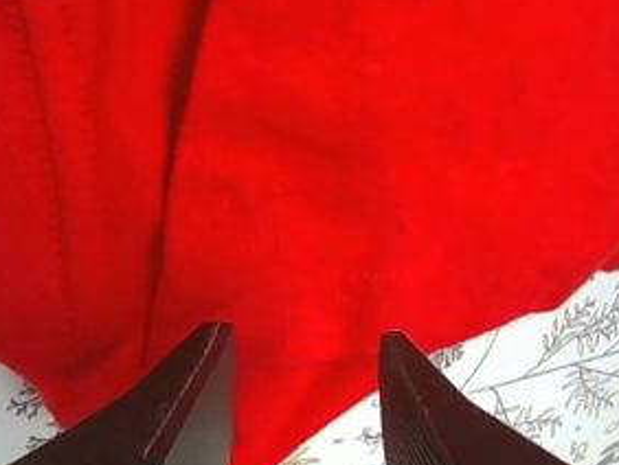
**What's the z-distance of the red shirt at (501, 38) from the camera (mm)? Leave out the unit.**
176

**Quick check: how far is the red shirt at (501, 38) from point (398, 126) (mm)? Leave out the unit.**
29

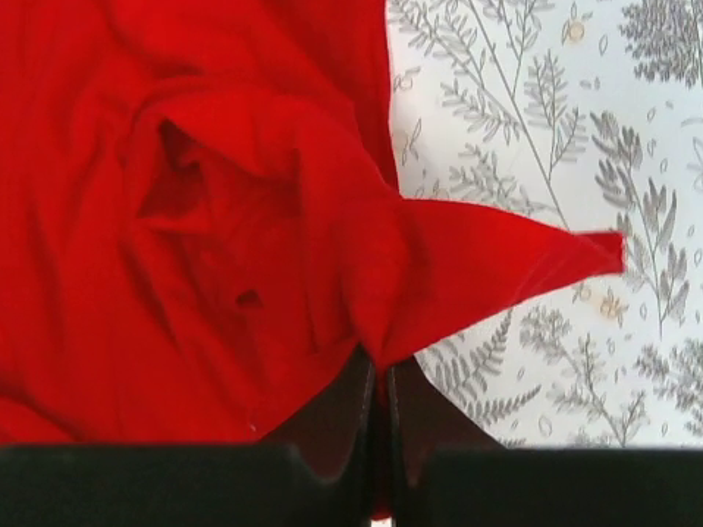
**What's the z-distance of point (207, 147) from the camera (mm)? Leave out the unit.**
260

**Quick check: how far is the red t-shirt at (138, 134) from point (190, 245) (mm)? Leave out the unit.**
54

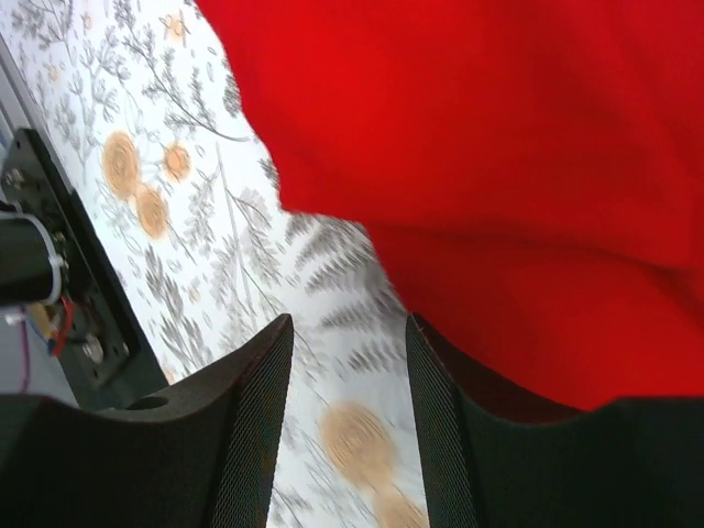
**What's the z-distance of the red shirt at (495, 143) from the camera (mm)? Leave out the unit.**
129

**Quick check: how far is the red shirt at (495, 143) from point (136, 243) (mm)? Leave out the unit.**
227

